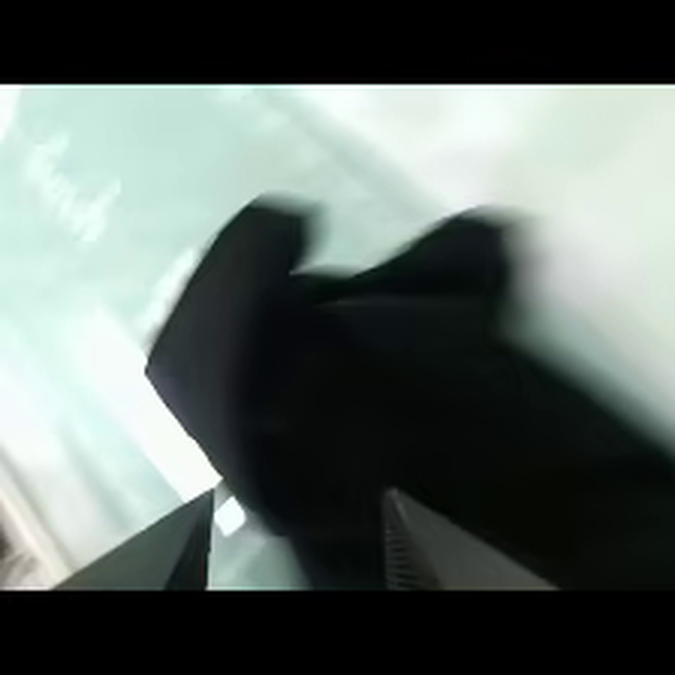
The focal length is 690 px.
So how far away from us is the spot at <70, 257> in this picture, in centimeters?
47.1 cm
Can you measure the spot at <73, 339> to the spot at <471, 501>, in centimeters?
29.2 cm
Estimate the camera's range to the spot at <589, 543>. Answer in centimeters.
28.1 cm
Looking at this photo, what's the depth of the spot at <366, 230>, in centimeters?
35.1 cm
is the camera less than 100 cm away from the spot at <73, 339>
Yes
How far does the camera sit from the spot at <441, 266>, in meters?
0.324 m
